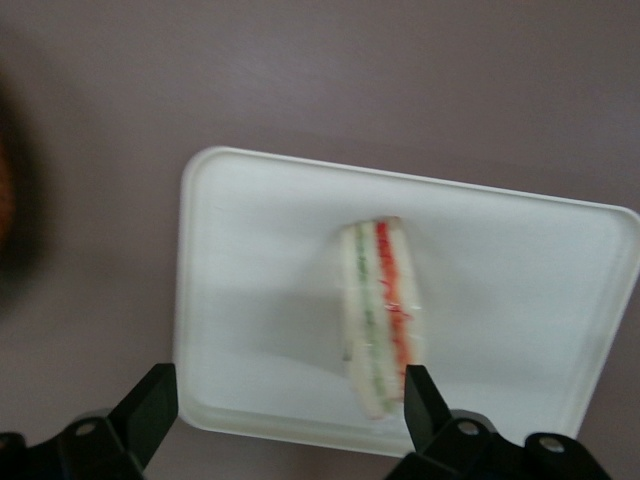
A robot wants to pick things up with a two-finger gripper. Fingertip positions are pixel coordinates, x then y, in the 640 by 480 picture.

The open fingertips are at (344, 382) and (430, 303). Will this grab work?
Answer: Yes

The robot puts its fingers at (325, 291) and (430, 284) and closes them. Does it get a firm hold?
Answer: Yes

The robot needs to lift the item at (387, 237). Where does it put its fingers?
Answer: [[329, 315], [429, 315]]

